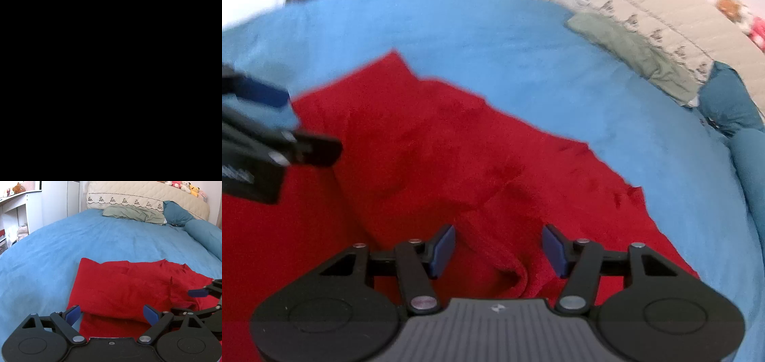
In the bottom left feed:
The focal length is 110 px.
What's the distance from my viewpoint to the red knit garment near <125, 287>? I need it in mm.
226 millimetres
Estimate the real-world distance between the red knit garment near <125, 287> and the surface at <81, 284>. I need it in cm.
8.9 centimetres
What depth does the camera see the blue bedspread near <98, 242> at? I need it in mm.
431 millimetres
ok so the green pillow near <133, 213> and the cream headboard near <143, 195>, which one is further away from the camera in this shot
The cream headboard
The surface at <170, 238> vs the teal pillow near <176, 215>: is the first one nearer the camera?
Yes
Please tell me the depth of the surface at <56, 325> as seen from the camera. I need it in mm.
72 millimetres
